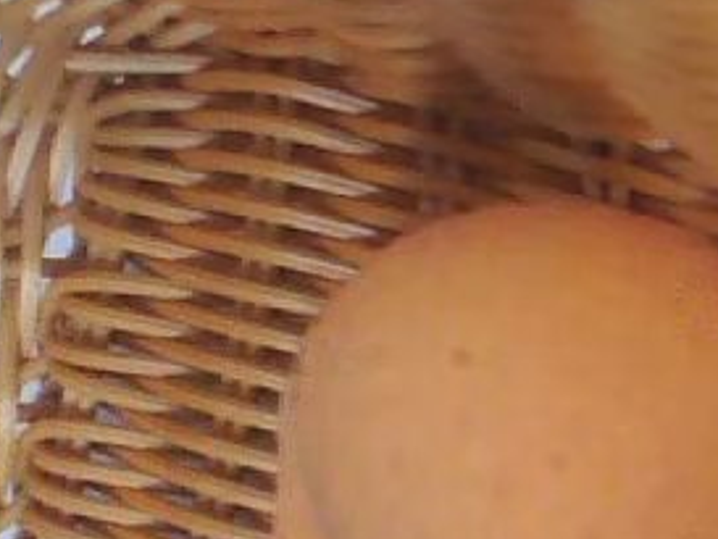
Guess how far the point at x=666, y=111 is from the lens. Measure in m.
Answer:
0.137 meters.
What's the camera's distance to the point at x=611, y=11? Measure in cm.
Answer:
11.7 centimeters.
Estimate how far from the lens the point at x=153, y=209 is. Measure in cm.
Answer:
18.0 centimeters.
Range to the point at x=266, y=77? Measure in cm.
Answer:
17.2 centimeters.
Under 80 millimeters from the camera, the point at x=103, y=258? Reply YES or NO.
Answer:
NO.
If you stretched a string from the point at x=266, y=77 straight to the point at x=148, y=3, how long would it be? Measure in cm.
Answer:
1.8 centimeters.
